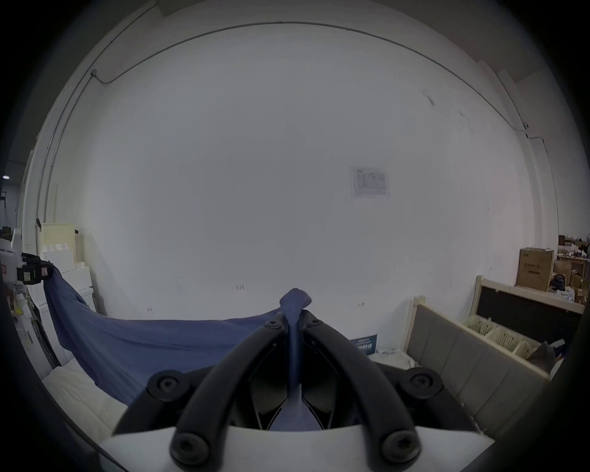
**what depth is the spot at pixel <255, 285> at
A) 278 mm B) 799 mm C) 471 mm**
B

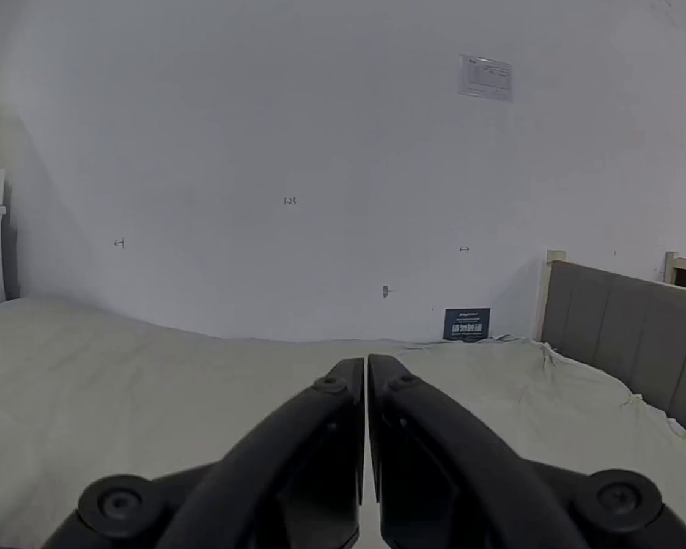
**what depth is the spot at pixel <634, 162> at
A) 2783 mm B) 1124 mm C) 714 mm D) 1769 mm**
B

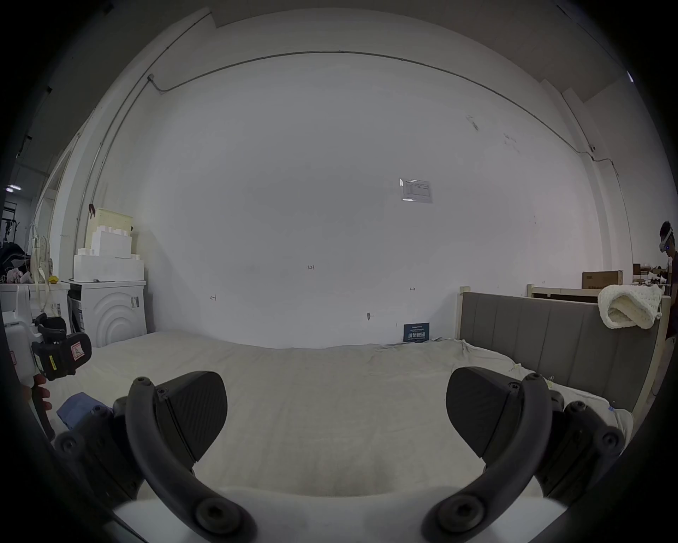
**what depth is the spot at pixel <291, 220> at
A) 1956 mm B) 1152 mm**
B

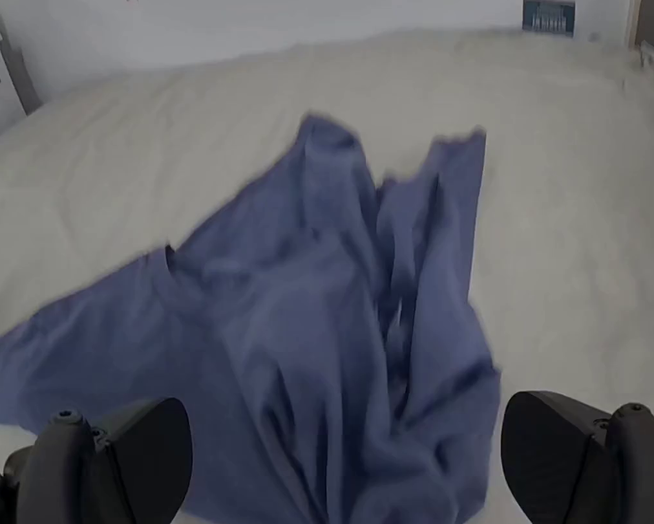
**what depth is the spot at pixel <370, 483> at
A) 71 mm B) 186 mm C) 44 mm D) 115 mm**
B

